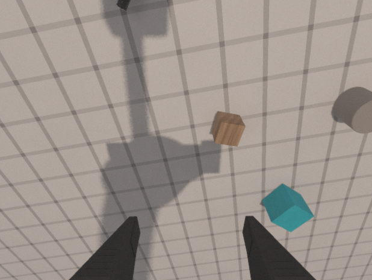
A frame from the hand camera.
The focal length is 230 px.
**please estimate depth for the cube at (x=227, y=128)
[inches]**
7.7 inches.

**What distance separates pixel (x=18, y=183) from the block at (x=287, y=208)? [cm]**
29.3 centimeters.

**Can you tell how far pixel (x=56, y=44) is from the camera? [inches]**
6.9 inches.

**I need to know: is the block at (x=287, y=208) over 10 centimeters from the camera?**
Yes.

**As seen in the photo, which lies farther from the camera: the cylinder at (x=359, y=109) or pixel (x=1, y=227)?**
Pixel (x=1, y=227).

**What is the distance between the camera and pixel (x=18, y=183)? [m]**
0.250 meters.

